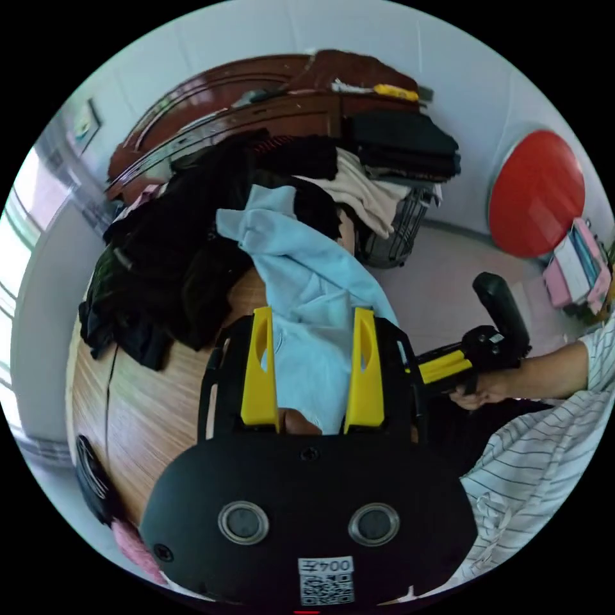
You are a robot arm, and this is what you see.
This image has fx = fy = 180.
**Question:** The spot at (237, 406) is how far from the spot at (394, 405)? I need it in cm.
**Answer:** 6.4 cm

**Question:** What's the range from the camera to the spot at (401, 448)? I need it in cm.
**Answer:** 4.4 cm

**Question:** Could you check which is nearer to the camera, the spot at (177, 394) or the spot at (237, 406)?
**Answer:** the spot at (237, 406)

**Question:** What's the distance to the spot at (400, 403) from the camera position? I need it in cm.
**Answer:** 6.4 cm

